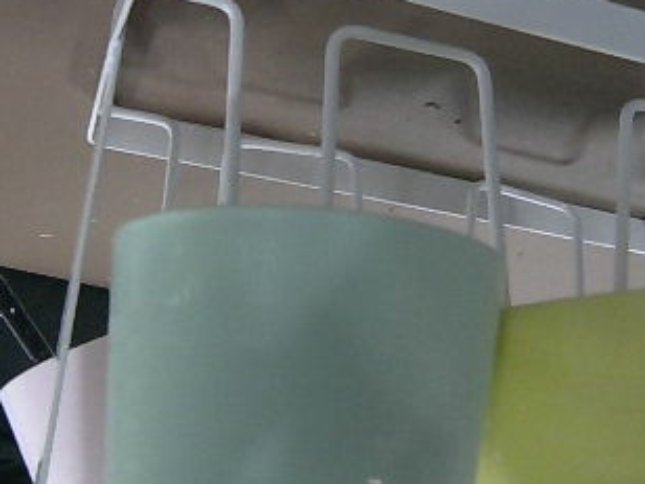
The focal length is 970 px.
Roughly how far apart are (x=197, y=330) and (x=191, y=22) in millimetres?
133

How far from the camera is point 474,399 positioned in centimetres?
16.7

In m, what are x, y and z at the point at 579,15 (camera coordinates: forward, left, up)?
(0.230, -0.061, 0.054)

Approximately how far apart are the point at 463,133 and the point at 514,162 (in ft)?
0.096

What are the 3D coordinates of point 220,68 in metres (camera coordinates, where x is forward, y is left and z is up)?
(0.289, 0.030, 0.052)

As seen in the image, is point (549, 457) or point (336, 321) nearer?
point (336, 321)

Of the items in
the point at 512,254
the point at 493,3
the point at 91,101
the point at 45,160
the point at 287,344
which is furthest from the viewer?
the point at 512,254

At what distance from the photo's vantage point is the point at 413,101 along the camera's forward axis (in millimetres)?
299

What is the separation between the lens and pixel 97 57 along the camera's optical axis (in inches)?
11.43

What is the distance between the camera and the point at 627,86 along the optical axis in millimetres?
278

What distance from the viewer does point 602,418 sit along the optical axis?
0.609 ft

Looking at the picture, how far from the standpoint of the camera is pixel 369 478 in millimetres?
151

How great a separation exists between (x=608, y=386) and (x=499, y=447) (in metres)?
0.026

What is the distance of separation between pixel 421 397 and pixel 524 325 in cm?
4.6

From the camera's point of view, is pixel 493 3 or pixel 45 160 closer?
pixel 493 3

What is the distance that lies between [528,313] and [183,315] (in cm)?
7.3

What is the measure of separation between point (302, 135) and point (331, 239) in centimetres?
18.2

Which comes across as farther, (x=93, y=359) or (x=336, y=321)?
(x=93, y=359)

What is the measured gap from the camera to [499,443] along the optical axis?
0.198 metres

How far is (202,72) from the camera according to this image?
11.52 inches

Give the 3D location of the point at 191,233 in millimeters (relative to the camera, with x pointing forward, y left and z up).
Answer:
(159, 21, 1)

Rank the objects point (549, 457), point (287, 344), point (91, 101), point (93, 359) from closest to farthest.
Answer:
point (287, 344), point (549, 457), point (93, 359), point (91, 101)

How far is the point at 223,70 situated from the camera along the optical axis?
290mm
